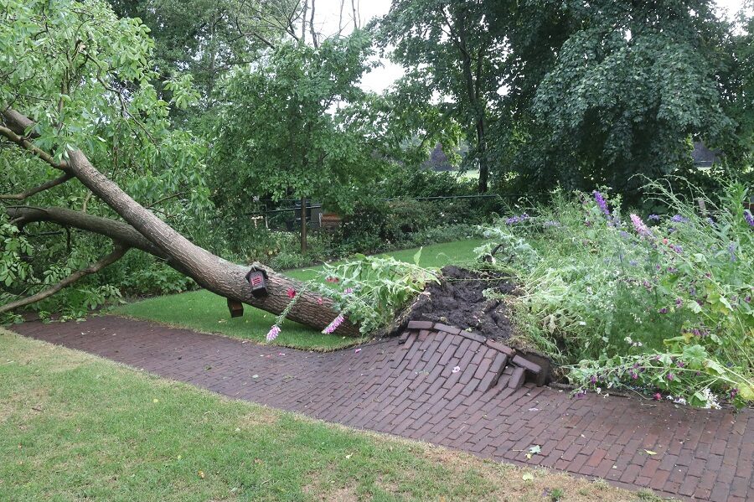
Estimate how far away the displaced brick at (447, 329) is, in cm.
519.1
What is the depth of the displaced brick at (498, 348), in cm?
479.3
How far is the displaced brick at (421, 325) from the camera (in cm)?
532.4
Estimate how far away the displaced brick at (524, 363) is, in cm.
461.5
